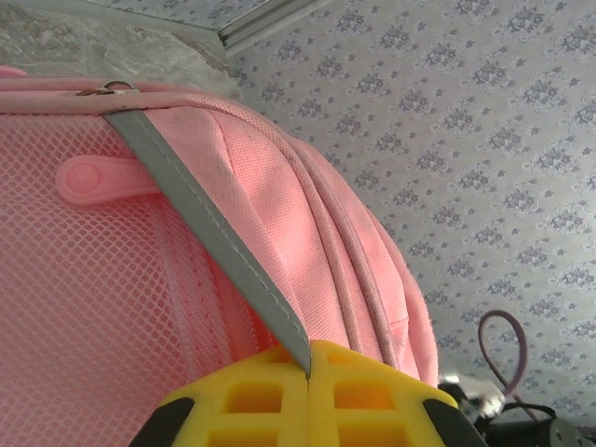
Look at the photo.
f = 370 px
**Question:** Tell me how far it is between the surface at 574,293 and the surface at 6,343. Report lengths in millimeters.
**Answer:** 852

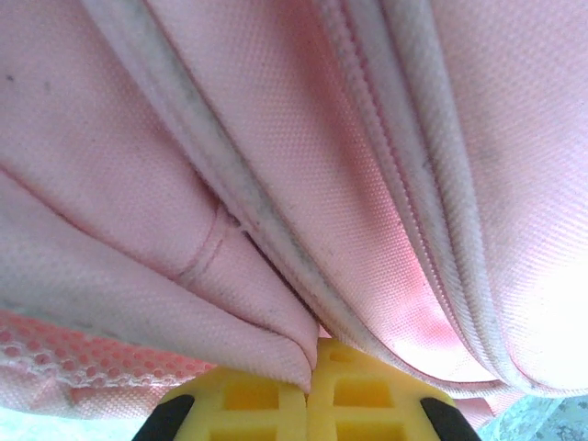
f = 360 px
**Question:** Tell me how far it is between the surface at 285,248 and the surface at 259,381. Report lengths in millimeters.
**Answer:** 26

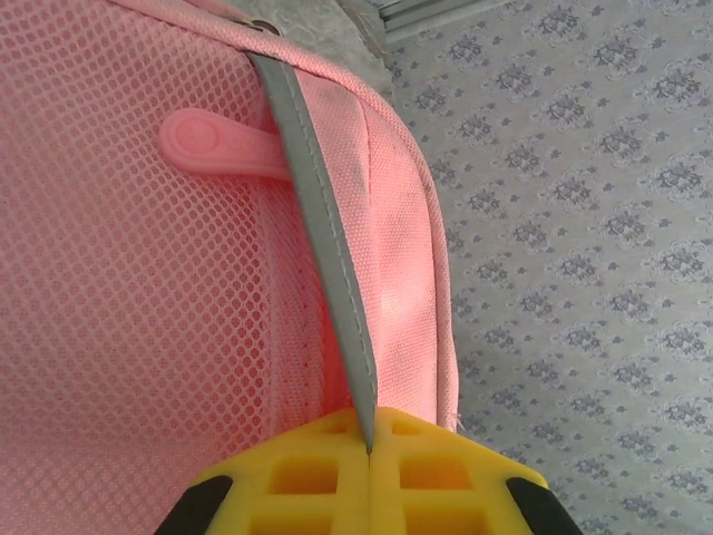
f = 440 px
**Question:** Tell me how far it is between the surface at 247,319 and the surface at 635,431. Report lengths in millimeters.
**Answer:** 786

